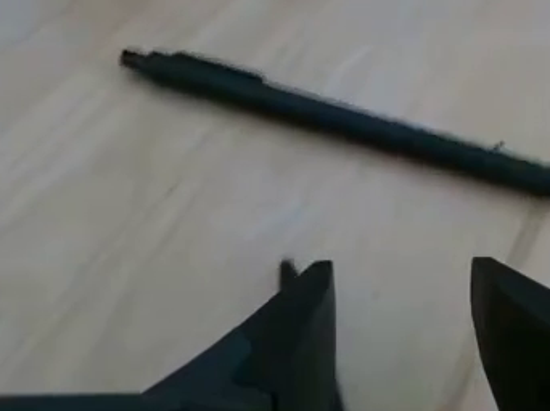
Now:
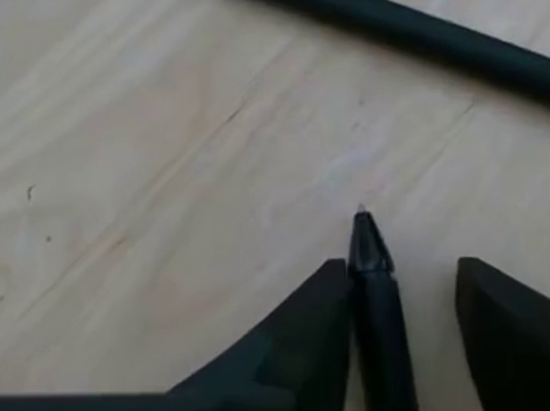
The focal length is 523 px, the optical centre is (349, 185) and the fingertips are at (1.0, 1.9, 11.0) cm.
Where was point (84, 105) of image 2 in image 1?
[29, 192]
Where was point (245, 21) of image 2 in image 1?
[172, 112]
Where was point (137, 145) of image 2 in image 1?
[83, 222]
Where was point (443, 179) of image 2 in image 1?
[348, 228]
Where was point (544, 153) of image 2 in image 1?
[424, 201]
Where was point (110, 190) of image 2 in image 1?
[59, 263]
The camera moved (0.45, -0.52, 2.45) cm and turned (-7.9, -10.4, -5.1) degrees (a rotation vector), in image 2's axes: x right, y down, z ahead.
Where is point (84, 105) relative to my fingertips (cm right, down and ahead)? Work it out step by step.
In image 1: (29, 192)
Lens distortion: small
With the camera's turn undone = (29, 192) rotated by (7.9, 10.4, 5.1) degrees = (149, 100)
Shift in x = 149 - 84 = 65 px
Pixels from centre = 149 - 349 = -200 px
Depth = (focal length * move right - pixels from centre * move ahead) / shift = (523 * 0.45 - (-200) * 2.45) / 65 = (235.35 - (-490)) / 65 = 725.35 / 65 = 11.2 cm
Right of the camera = (x - centre x) * depth / focal length = (84 - 349) * 11.2 / 523 = -5.7 cm
Down from the camera = (y - centre y) * depth / focal length = (105 - 185) * 11.2 / 523 = -1.7 cm
Offset = (right, down, depth) - fingertips = (-5.7, -1.7, 11.2) - (1.0, 1.9, 11.0) = (-6.7, -3.6, 0.2) cm
Is that point where the fingertips would close? no
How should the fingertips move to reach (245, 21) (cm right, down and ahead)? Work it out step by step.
In image 1: (172, 112)
Lens distortion: small
With the camera's turn undone = (172, 112) rotated by (7.9, 10.4, 5.1) degrees = (279, 30)
Shift in x = 279 - 245 = 34 px
Pixels from centre = 279 - 349 = -70 px
Depth = (focal length * move right - pixels from centre * move ahead) / shift = (523 * 0.45 - (-70) * 2.45) / 34 = (235.35 - (-171.5)) / 34 = 406.85 / 34 = 12.0 cm
Right of the camera = (x - centre x) * depth / focal length = (245 - 349) * 12.0 / 523 = -2.4 cm
Down from the camera = (y - centre y) * depth / focal length = (21 - 185) * 12.0 / 523 = -3.8 cm
Offset = (right, down, depth) - fingertips = (-2.4, -3.8, 12.0) - (1.0, 1.9, 11.0) = (-3.4, -5.7, 1.0) cm
Is that point where the fingertips would close? no
